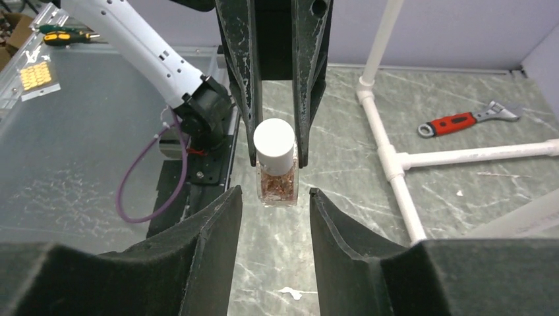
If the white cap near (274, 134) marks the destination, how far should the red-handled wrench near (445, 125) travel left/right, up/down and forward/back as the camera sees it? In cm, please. left by 34.4cm, down by 5.8cm, back by 49.4cm
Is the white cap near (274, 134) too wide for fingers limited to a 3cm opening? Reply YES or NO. NO
